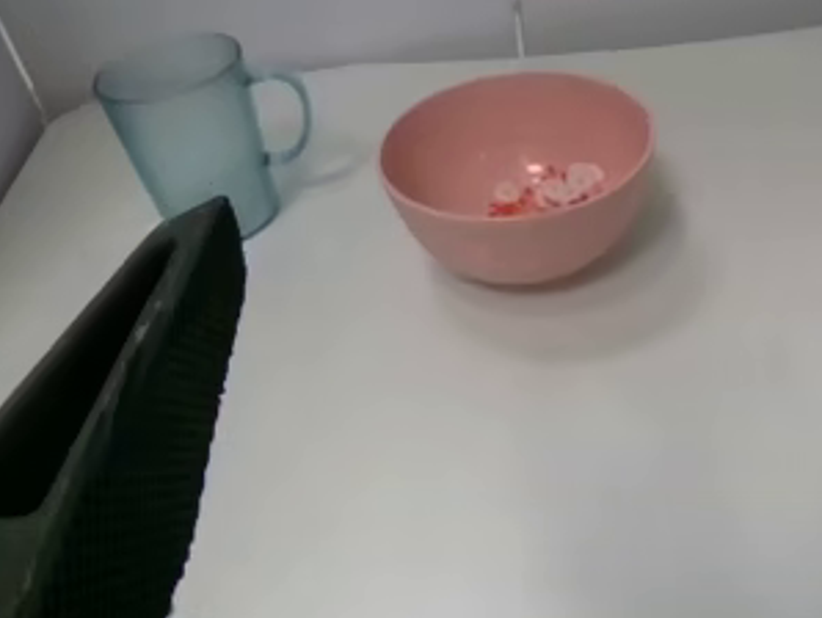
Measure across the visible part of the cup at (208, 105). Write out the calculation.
Real span: about 12.5 cm
Edge pixels: (173, 38), (269, 221)
Apparent span = sqrt((269 - 173)^2 + (221 - 38)^2) = 207 px
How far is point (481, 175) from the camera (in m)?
0.534
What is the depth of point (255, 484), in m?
0.401
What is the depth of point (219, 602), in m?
0.356
